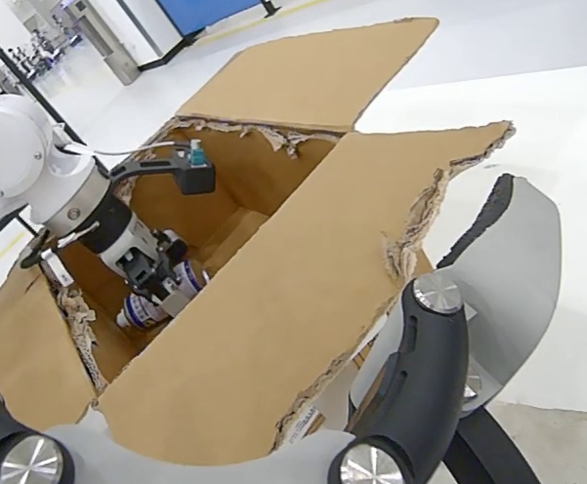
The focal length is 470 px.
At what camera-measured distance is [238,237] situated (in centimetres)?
57.6

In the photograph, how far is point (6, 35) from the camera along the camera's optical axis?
4.942m

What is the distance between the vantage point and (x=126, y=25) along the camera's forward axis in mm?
4299

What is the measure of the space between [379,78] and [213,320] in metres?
0.209

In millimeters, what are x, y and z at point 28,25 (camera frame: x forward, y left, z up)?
(4982, 3249, 2557)

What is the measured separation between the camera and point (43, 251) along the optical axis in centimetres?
43.9

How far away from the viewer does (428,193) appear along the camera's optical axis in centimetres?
23.6

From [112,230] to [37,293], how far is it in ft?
0.281

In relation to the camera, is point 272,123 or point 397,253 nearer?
point 397,253

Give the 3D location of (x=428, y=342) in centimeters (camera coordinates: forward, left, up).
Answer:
(8.2, -2.1, -1.6)

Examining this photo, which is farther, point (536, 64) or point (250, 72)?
point (536, 64)

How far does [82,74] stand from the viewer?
4980 mm

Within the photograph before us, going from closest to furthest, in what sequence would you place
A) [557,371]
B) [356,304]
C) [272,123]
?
[356,304] < [557,371] < [272,123]

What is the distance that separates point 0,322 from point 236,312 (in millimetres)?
287

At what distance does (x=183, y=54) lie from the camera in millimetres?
4672

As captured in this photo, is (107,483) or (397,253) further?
(397,253)

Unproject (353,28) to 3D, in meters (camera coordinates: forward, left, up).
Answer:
(0.412, -0.052, 0.189)

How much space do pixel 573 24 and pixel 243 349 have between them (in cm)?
198.2

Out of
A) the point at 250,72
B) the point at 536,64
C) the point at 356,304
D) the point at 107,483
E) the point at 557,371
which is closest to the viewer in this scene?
the point at 107,483

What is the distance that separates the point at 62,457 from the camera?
6.3 cm

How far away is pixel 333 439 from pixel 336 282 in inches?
6.29

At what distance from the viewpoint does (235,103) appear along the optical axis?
0.460 m
